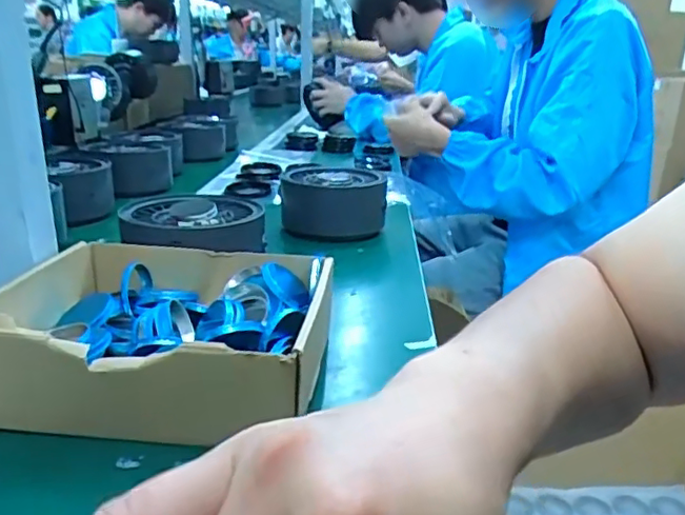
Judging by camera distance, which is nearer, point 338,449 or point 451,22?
point 338,449

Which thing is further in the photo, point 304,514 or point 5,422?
point 5,422

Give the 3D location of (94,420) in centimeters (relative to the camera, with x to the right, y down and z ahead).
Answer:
(-14.8, 9.7, 37.1)

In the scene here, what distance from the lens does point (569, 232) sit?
1183mm

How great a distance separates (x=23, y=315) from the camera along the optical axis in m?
0.438

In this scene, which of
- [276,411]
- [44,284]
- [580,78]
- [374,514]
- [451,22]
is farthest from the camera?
[451,22]

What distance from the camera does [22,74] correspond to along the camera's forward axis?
44.1cm

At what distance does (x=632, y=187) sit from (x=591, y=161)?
0.497 ft

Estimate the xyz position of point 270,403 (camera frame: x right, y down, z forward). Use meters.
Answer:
(-0.040, 0.082, 0.349)

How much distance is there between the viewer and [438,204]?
1291 mm

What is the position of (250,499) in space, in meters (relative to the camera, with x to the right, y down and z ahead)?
(-0.023, 0.062, 0.157)

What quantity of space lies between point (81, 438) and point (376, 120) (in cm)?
143.5

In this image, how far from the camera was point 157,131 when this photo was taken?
1.251 m

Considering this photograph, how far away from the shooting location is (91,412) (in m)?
0.368

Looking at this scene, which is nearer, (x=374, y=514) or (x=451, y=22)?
(x=374, y=514)

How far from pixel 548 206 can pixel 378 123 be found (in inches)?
29.17

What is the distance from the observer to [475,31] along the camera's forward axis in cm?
172.7

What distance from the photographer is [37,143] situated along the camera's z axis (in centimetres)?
45.7

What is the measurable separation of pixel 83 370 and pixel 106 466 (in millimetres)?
56

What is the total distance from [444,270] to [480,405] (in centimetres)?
99.8

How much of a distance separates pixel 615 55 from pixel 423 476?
3.606 ft

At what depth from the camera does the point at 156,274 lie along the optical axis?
1.725 ft

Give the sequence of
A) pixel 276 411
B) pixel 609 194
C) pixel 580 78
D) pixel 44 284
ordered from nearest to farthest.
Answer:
pixel 276 411
pixel 44 284
pixel 580 78
pixel 609 194
